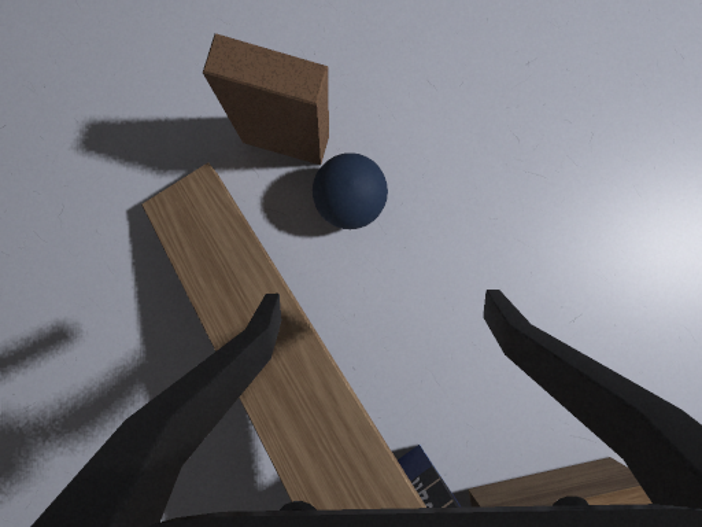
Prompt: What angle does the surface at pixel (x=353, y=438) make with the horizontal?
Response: 22°

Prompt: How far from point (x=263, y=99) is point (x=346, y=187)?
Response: 6 cm

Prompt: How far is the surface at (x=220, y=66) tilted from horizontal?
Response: 1°

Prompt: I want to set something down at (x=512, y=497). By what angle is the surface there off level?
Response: 90°

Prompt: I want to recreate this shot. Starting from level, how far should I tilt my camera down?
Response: 85°

